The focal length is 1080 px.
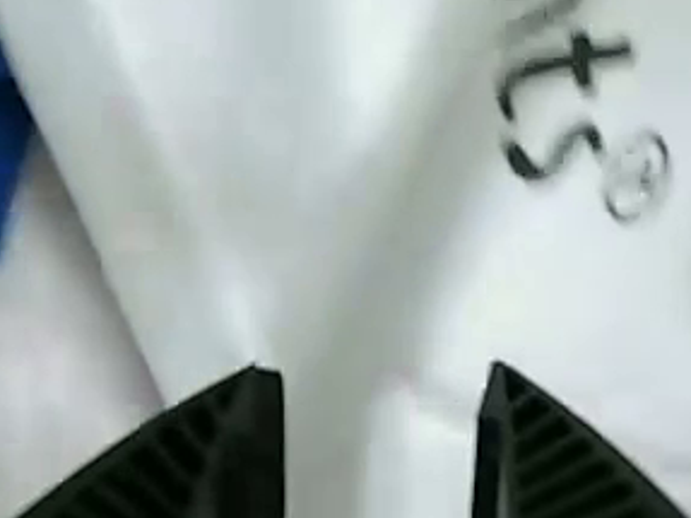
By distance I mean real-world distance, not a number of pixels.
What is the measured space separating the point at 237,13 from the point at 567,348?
0.243 ft

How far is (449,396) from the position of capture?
178mm

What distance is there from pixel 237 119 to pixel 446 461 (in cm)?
6.6

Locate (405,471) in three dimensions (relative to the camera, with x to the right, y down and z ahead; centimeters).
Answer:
(1.0, 3.5, 18.2)

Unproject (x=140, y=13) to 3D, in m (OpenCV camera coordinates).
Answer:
(-0.031, -0.037, 0.163)

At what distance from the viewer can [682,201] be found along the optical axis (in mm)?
169

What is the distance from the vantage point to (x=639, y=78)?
0.540 ft

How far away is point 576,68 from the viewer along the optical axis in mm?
164

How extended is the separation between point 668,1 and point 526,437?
7.7cm

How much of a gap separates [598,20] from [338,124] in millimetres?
42

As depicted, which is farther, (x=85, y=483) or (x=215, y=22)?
(x=215, y=22)

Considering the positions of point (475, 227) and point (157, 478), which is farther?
point (475, 227)

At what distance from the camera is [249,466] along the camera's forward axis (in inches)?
4.87

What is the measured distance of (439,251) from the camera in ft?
0.559

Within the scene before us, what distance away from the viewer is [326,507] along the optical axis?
18.4 cm

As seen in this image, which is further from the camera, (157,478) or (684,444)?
(684,444)

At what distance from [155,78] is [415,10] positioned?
0.134 ft

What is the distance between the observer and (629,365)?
176 millimetres

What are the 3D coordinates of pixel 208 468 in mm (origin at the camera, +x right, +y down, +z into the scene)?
(-14, 22, 114)

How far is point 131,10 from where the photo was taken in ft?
0.535
